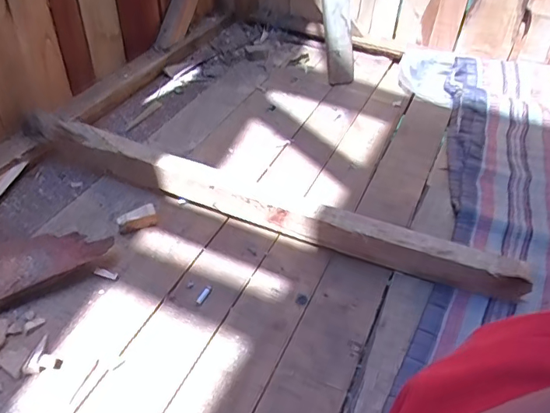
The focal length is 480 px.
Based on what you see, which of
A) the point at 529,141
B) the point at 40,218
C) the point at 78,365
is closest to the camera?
the point at 78,365

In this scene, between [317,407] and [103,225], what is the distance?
416mm

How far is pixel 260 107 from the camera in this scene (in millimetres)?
1000

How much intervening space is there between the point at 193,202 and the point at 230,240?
90mm

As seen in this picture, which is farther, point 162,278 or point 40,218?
point 40,218

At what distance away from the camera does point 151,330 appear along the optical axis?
605 millimetres

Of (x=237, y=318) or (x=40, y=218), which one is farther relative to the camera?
(x=40, y=218)

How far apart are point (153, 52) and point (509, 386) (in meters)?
0.954

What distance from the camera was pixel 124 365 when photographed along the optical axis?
1.875 ft

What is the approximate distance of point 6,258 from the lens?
655 millimetres

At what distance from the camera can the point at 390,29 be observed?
1.165 meters

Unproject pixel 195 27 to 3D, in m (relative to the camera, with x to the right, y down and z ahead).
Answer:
(-0.192, -0.432, 1.170)

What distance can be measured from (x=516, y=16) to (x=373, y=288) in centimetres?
71.6

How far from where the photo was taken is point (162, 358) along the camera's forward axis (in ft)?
1.907

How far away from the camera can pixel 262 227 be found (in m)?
0.732

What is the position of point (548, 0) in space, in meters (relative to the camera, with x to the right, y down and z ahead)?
(0.537, -0.405, 0.952)

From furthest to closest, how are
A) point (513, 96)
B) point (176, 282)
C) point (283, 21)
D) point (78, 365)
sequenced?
point (283, 21) > point (513, 96) > point (176, 282) > point (78, 365)

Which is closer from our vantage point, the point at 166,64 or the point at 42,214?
the point at 42,214

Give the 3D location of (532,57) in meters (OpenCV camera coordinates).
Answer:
(0.557, -0.321, 1.048)

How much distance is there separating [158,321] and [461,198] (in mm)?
490

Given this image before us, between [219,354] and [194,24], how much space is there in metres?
0.864

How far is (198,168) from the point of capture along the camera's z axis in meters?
0.729

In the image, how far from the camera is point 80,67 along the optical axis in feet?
3.067
